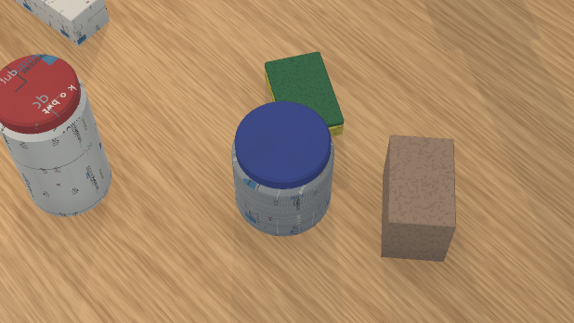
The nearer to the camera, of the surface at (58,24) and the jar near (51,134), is the jar near (51,134).
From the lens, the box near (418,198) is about seven hundred forty-seven millimetres away.
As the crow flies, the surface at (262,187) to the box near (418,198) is one hundred thirty-one millimetres.
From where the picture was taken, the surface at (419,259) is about seven hundred ninety-two millimetres away.
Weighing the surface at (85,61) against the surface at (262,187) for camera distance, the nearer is the surface at (262,187).
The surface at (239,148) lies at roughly seven hundred thirty-seven millimetres from the camera.
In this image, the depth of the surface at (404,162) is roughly seven hundred sixty-five millimetres.
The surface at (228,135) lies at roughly eight hundred sixty-one millimetres from the camera.
